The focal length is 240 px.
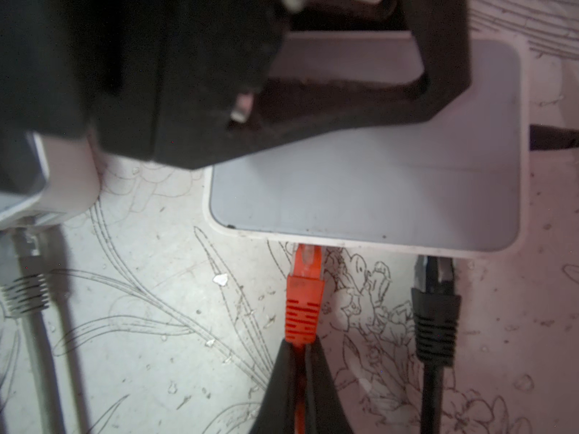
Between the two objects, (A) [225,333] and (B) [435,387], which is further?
(A) [225,333]

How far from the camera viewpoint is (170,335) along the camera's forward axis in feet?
0.35

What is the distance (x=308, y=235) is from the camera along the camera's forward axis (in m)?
0.08

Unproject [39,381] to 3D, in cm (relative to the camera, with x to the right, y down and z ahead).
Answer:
(-10.0, 6.2, 10.3)

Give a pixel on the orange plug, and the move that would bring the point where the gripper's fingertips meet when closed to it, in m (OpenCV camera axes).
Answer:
(304, 296), offset (0.003, -0.023, -0.010)

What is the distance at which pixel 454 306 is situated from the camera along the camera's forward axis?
77 millimetres

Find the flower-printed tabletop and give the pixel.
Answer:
(146, 338)

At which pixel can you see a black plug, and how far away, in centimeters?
[435, 312], 7.8 centimeters

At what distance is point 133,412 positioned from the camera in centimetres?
10.8

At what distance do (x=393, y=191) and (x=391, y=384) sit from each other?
0.07 metres

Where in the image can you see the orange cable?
[298, 412]

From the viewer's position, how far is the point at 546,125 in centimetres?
9.1

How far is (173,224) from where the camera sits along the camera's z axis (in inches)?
4.36

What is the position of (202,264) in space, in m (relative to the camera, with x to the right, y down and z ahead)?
(-0.037, 0.019, 0.108)

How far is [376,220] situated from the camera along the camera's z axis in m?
0.08

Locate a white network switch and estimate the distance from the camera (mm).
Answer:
(371, 180), 78 mm

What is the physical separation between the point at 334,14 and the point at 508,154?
71 mm

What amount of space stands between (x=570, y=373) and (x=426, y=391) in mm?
56

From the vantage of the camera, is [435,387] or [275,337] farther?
[275,337]

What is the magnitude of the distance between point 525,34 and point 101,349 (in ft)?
0.72

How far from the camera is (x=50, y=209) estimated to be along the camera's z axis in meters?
0.10
